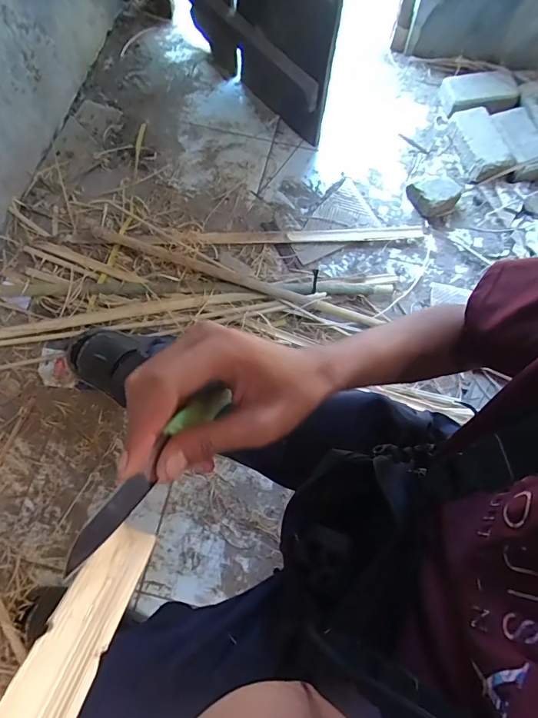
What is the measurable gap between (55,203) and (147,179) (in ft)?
0.849

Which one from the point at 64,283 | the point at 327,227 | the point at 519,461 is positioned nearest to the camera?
the point at 519,461

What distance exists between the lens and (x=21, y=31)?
1.084m

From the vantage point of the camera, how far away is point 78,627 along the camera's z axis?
174 mm

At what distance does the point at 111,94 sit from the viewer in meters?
1.369

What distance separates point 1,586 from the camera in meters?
0.881

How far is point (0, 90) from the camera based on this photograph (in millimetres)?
1043

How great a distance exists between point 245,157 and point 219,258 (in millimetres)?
389

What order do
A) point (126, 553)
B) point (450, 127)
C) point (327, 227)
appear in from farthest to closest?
point (450, 127) > point (327, 227) > point (126, 553)

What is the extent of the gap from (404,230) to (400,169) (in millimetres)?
223

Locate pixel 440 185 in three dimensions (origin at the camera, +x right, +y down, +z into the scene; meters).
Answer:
(0.476, -0.482, 1.192)

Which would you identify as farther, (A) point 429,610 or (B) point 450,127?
(B) point 450,127

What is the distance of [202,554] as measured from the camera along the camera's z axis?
0.927 m

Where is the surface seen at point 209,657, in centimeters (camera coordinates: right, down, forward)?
(-6.3, 31.5, 45.1)

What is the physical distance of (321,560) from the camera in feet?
1.445

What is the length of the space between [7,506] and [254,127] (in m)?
1.220

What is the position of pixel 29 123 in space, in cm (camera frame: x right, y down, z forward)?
(-64.7, -63.6, 115.7)

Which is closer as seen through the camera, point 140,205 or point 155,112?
point 140,205

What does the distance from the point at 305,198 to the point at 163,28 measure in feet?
2.885

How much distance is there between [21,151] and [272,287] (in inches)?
30.63

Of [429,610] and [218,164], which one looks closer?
[429,610]

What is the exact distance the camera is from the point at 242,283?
3.518 ft

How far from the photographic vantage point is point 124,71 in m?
1.404
